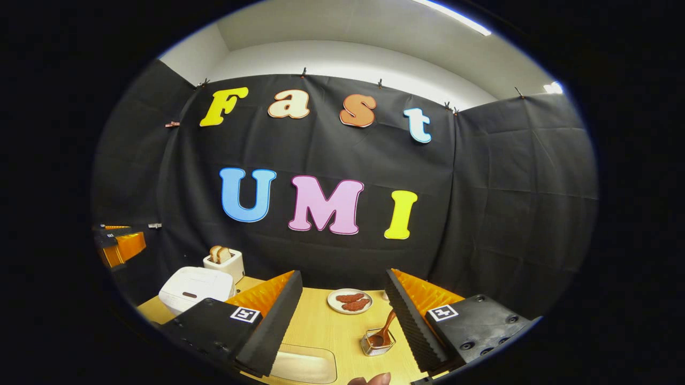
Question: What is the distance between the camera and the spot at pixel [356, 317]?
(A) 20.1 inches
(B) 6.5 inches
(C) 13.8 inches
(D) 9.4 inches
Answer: (A) 20.1 inches

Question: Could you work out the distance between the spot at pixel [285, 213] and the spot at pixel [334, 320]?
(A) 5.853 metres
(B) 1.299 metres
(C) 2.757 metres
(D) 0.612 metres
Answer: (D) 0.612 metres

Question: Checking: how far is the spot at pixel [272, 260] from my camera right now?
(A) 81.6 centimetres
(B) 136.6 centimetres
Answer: (A) 81.6 centimetres

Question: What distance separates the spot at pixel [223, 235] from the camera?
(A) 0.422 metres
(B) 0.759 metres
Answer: (B) 0.759 metres

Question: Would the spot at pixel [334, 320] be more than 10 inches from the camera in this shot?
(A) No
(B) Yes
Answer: (B) Yes

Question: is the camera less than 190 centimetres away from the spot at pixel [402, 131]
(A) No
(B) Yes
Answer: (B) Yes

